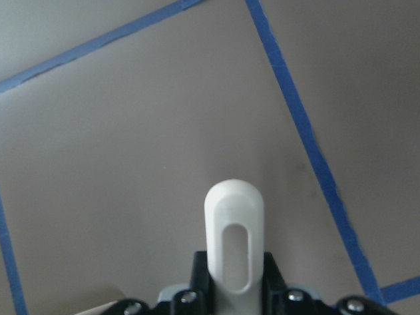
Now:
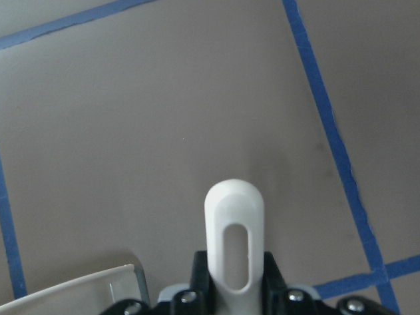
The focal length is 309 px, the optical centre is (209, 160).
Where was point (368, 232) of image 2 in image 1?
[359, 254]
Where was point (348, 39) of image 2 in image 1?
[325, 52]
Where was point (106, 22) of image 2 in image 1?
[87, 60]
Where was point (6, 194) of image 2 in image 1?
[7, 232]
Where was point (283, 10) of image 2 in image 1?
[256, 29]
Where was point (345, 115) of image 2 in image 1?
[327, 132]
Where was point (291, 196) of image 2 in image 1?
[275, 220]
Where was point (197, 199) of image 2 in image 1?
[181, 228]
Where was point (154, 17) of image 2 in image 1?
[131, 50]
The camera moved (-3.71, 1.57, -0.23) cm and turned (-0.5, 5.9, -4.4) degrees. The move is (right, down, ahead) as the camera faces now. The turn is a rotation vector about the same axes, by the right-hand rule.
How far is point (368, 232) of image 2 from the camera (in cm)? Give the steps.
Same point in image 1: (359, 254)
Lens distortion: small
With the camera's turn undone = (359, 254) rotated by (0.5, -5.9, 4.4) degrees = (314, 257)
Shift in x = 314 - 368 = -54 px
Pixels from centre = 314 - 209 = 105 px
Depth = (focal length · move right - pixels from centre · move ahead) / shift = (309 · (-3.71) - 105 · (-0.23)) / (-54) = (-1146.39 - (-24.15)) / (-54) = -1122.24 / (-54) = 20.8 cm
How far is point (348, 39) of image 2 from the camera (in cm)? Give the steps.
Same point in image 1: (325, 52)
Lens distortion: small
With the camera's turn undone = (325, 52) rotated by (0.5, -5.9, 4.4) degrees = (298, 60)
Shift in x = 298 - 348 = -50 px
Pixels from centre = 298 - 209 = 89 px
Depth = (focal length · move right - pixels from centre · move ahead) / shift = (309 · (-3.71) - 89 · (-0.23)) / (-50) = (-1146.39 - (-20.47)) / (-50) = -1125.92 / (-50) = 22.5 cm
